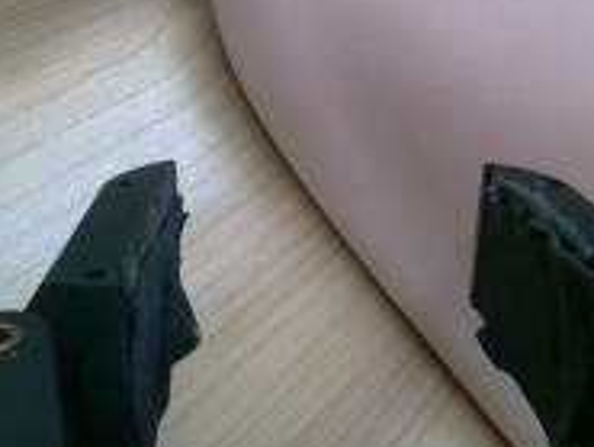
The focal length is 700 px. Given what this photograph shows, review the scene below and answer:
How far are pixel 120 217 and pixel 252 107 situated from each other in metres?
0.104

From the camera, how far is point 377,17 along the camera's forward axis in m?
0.144

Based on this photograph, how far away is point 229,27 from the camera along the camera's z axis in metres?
0.172

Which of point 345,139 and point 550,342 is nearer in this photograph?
point 550,342

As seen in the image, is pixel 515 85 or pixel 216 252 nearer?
pixel 515 85

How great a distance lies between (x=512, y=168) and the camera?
104 millimetres

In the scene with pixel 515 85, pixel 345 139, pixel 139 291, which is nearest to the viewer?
pixel 139 291

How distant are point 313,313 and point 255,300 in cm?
1.5

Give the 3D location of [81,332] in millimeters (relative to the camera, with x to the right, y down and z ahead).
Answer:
(-23, 12, 73)

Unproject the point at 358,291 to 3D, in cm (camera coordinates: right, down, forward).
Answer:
(1.5, 1.7, 18.1)

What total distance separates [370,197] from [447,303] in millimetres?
31

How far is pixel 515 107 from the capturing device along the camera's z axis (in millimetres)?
136

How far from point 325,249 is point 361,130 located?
40mm

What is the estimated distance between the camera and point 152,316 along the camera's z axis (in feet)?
0.271

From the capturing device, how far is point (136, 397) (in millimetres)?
76

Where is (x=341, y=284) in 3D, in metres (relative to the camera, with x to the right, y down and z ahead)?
(0.011, 0.016, 0.180)

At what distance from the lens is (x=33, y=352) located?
68 mm

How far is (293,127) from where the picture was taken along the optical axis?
0.548ft

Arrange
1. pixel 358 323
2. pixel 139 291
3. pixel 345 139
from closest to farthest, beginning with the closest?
pixel 139 291 < pixel 345 139 < pixel 358 323

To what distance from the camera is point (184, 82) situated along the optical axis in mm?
181

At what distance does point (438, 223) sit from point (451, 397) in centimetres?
5.4

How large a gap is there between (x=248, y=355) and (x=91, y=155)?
0.060m

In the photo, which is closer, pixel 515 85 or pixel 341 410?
pixel 515 85
